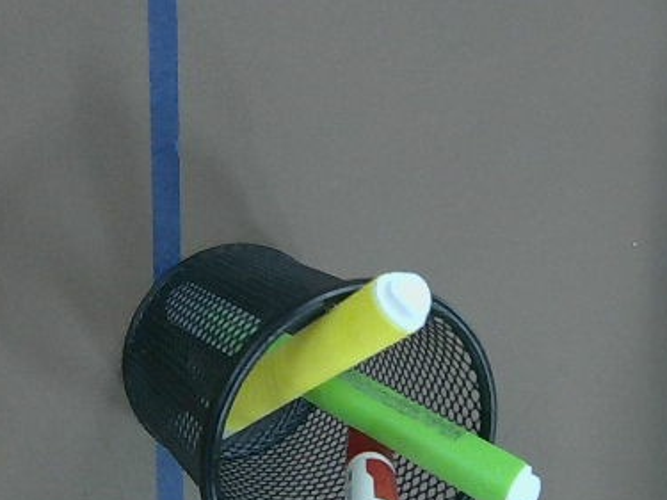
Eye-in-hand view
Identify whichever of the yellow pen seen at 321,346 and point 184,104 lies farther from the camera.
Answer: point 184,104
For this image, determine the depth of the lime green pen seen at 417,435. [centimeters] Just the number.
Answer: 22.2
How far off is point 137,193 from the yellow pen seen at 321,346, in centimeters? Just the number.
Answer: 10.1
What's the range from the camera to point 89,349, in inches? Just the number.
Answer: 11.0
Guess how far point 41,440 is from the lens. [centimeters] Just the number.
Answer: 27.8
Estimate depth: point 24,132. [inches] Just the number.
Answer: 10.2
